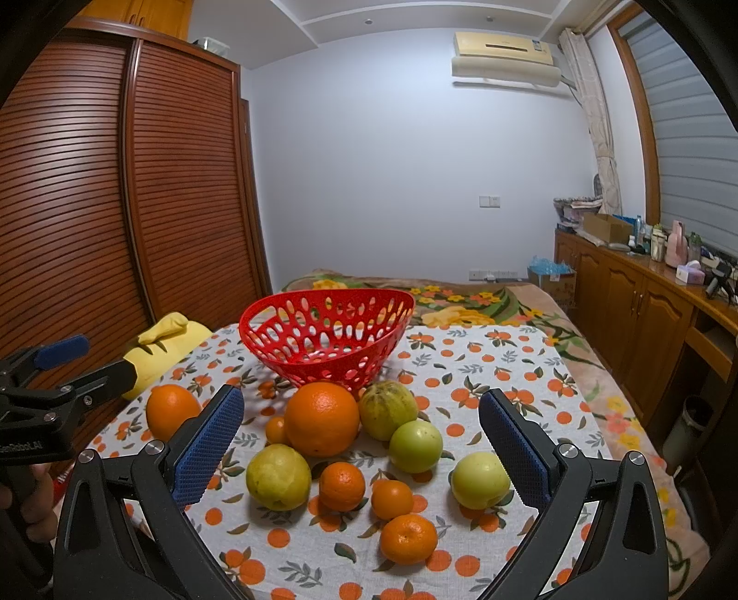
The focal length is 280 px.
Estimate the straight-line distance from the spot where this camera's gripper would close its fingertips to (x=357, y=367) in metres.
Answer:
0.180

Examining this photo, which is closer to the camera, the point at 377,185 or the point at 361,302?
the point at 361,302

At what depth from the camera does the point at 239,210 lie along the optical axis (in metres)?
1.312

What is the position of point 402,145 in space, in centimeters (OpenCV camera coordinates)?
(31.7, -123.5, 192.9)

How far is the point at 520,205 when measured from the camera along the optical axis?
74.53 inches

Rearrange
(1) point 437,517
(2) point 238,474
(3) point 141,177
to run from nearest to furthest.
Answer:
(1) point 437,517
(2) point 238,474
(3) point 141,177

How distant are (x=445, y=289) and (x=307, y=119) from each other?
5.882 feet

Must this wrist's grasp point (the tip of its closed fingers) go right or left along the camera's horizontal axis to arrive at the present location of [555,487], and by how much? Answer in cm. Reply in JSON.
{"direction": "right", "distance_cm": 5.3}

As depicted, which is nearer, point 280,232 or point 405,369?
point 405,369

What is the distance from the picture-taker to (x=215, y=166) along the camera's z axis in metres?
1.094

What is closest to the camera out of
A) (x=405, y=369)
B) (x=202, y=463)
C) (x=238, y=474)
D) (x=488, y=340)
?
(x=202, y=463)

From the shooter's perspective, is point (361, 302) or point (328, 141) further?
point (328, 141)

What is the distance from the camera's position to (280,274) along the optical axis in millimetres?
2612

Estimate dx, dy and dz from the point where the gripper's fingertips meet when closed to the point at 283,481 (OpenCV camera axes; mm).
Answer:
(-64, 106, 63)

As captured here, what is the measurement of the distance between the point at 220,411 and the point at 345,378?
0.779 feet

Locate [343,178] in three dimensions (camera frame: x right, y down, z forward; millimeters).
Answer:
(-144, -1029, 2132)

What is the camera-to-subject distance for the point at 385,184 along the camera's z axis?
6.856 ft

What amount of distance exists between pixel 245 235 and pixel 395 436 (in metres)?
1.399

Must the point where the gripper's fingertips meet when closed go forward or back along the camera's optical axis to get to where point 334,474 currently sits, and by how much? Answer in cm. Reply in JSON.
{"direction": "forward", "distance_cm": 7.8}

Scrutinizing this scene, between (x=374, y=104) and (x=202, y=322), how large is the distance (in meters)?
1.973

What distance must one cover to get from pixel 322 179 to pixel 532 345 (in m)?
2.168

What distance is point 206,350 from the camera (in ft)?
1.697

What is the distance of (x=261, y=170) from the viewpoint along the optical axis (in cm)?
223.0

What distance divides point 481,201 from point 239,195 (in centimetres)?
172.4

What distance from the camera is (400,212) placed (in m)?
2.156

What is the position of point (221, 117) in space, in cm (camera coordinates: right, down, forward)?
(-69.2, -93.2, 105.6)

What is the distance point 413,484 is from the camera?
0.745 ft
